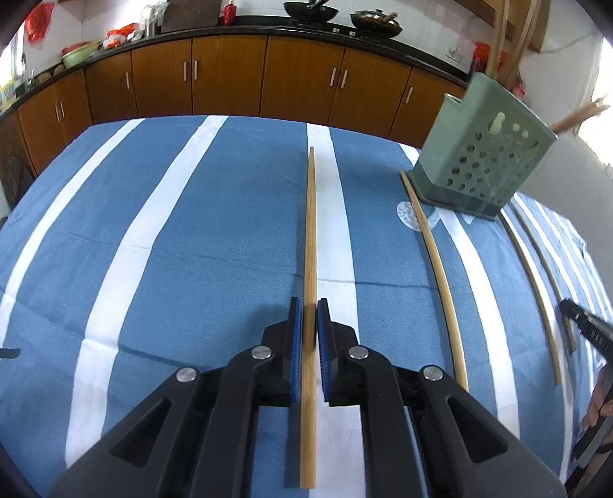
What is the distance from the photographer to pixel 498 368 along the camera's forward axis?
0.114 metres

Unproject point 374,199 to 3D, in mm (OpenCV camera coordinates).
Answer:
(58, -42, 197)

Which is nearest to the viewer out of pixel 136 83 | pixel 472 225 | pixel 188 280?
pixel 188 280

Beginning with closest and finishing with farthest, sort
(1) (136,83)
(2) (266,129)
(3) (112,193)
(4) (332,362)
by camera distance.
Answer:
(4) (332,362)
(3) (112,193)
(2) (266,129)
(1) (136,83)

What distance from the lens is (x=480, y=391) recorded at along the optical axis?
0.339 ft

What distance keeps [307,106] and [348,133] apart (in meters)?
0.997

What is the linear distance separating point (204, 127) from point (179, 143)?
0.044 metres

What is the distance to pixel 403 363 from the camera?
11.3 centimetres

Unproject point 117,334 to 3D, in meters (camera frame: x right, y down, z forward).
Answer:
(-0.100, 0.045, 0.093)

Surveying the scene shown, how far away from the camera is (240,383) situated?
61mm

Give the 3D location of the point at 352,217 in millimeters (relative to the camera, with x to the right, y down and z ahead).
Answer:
(34, -23, 177)

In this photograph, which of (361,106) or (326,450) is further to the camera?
(361,106)

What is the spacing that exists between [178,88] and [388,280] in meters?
1.326

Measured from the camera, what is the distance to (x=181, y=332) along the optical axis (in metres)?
0.104

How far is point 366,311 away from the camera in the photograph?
5.14 inches

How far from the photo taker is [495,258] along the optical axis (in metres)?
0.184

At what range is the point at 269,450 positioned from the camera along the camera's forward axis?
78 mm

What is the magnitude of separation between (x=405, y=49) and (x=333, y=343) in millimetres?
1915

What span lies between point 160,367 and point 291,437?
69 millimetres

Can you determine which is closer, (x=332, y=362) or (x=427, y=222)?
(x=332, y=362)

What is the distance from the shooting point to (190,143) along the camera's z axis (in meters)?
0.211

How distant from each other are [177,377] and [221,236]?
9.9 cm

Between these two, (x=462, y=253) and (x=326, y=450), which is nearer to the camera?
(x=326, y=450)
